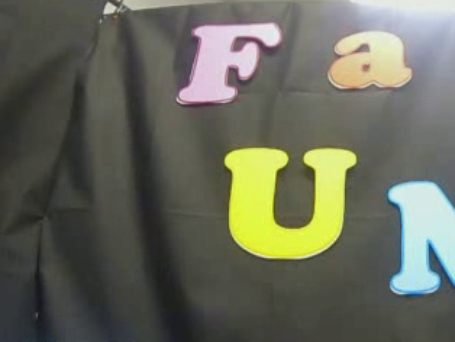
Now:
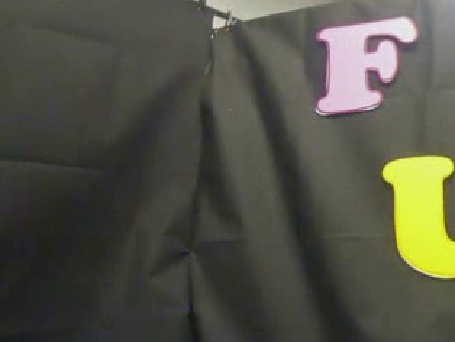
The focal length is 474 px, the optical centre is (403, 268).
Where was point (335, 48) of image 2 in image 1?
[205, 45]
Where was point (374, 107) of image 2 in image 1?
[228, 101]
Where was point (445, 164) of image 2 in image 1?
[281, 157]
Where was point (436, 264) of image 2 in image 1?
[262, 245]
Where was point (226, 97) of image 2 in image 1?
[101, 79]
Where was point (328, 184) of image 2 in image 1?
[175, 166]
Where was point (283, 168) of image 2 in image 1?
[137, 149]
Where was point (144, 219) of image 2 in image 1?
[10, 182]
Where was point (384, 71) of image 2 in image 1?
[243, 70]
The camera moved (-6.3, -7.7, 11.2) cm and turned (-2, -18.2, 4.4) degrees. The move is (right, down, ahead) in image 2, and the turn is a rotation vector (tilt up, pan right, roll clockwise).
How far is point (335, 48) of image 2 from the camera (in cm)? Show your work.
In image 1: (205, 45)
Lens distortion: too large to triangulate
Depth by eye ≈ 114.3 cm
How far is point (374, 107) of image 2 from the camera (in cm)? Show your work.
In image 1: (228, 101)
Lens distortion: too large to triangulate
Depth by eye ≈ 110.8 cm
